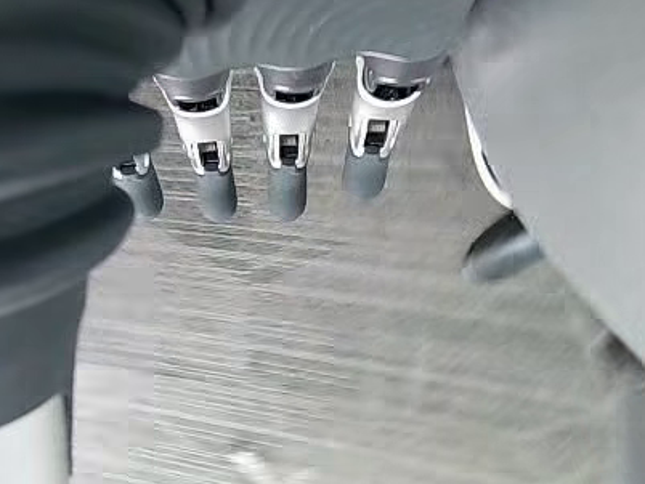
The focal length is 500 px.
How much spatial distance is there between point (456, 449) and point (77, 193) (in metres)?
0.883

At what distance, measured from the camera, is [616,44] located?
3.99 inches

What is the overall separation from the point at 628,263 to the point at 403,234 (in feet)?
1.892

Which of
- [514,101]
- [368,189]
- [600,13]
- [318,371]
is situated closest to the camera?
[600,13]

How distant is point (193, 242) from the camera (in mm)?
726

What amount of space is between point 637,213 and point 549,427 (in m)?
0.798

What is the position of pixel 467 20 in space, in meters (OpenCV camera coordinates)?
(0.035, -0.054, 0.133)

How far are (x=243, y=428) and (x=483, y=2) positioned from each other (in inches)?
33.26

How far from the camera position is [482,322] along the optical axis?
737 mm

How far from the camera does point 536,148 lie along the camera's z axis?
5.10 inches

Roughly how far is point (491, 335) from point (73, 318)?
2.430 ft

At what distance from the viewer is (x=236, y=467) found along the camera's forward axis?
2.949ft

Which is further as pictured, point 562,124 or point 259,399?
point 259,399

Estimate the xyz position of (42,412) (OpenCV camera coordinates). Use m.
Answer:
(-0.035, 0.021, 0.059)

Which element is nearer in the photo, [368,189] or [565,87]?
[565,87]

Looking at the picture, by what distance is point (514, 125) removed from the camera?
0.134 metres

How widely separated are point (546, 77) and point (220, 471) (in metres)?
0.945

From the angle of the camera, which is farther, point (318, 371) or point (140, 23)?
point (318, 371)

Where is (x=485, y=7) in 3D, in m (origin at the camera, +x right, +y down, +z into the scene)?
(0.038, -0.055, 0.129)

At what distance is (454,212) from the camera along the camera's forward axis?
67.0 cm

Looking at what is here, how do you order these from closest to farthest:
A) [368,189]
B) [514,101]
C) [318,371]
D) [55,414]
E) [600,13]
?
1. [55,414]
2. [600,13]
3. [514,101]
4. [368,189]
5. [318,371]

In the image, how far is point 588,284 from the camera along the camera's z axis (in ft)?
0.441

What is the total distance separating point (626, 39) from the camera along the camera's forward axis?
100 mm
